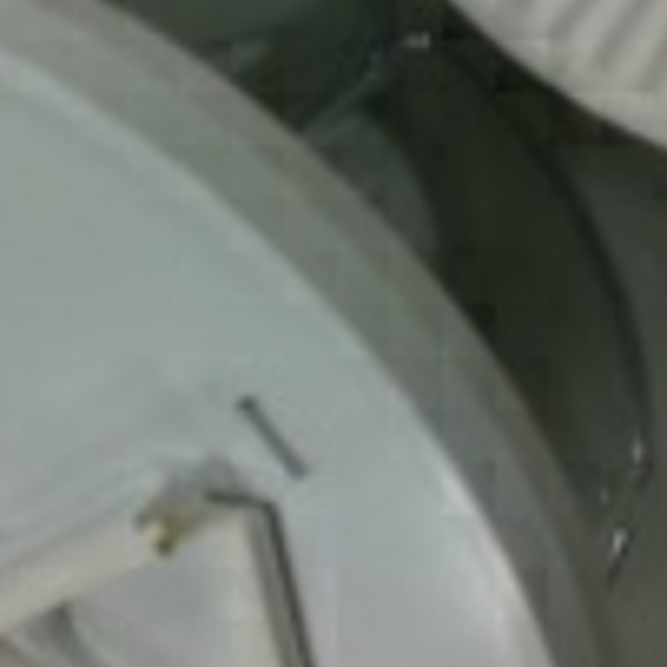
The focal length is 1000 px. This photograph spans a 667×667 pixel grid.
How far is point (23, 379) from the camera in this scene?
17.8cm

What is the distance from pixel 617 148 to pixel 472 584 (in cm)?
10.3

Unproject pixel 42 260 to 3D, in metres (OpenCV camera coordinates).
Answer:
(-0.047, -0.012, 0.162)

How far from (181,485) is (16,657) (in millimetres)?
77

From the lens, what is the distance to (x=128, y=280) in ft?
0.511

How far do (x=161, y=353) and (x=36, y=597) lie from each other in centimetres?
5.1

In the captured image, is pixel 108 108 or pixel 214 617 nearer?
pixel 108 108

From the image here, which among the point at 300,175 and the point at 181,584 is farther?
the point at 181,584

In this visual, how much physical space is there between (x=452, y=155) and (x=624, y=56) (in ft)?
0.147

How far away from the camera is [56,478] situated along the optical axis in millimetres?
186

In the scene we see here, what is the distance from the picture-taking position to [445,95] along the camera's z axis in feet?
0.690

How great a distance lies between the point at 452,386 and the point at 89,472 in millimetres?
77

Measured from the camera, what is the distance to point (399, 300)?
0.450 feet

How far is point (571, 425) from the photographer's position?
0.766 ft

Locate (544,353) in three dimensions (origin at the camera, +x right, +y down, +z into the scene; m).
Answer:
(0.048, 0.005, 0.227)

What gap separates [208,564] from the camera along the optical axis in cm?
16.7

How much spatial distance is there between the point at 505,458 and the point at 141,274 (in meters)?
0.061

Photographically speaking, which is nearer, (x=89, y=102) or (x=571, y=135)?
(x=89, y=102)

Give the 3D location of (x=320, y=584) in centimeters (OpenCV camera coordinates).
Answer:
(-0.2, 4.3, 16.9)

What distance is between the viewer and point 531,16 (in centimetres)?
18.1

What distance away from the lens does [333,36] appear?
20.8 centimetres
